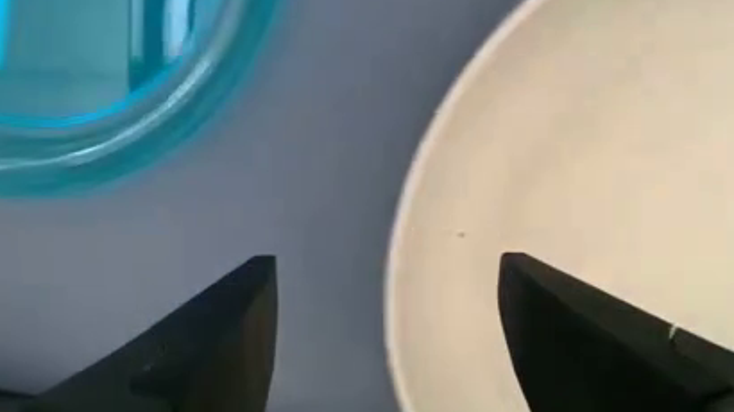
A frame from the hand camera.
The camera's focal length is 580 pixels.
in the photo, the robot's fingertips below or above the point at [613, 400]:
Above
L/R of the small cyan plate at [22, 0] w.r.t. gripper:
Left
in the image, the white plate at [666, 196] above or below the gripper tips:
Above
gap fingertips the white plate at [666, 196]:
10.6 centimetres
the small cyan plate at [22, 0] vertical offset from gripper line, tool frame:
4.8 centimetres up
